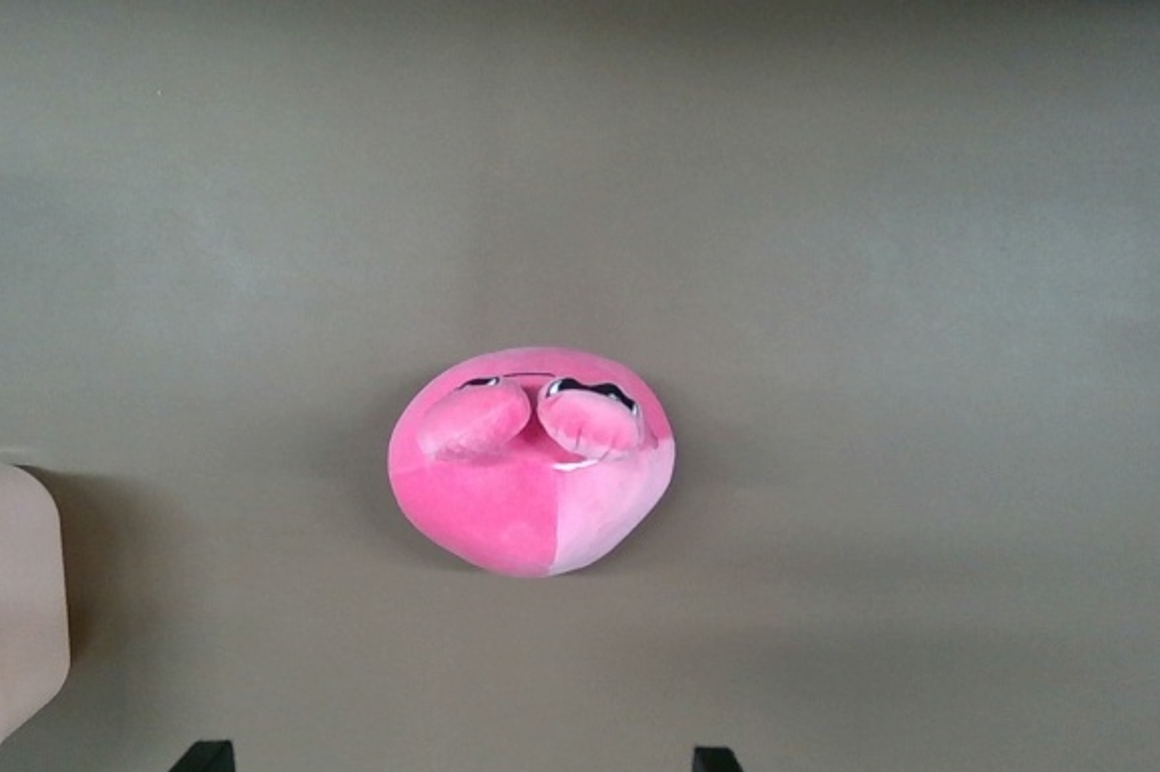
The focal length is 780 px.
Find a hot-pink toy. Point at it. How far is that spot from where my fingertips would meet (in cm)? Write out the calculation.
Where the fingertips would meet: pixel (471, 766), depth ≈ 16.4 cm
Hot-pink toy: pixel (532, 452), depth ≈ 42.0 cm
Forward = object depth - fingertip depth = 42.0 - 16.4 = 25.6 cm
Right of the fingertips ≈ 1.6 cm
Down from the fingertips ≈ -7.7 cm
Straight-line distance = sqrt(forward^2 + right^2 + down^2) = sqrt(25.6^2 + 1.6^2 + (-7.7)^2) = 26.8 cm
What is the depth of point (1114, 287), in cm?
55.0
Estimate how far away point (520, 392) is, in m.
0.394
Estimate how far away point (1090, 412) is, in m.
0.563
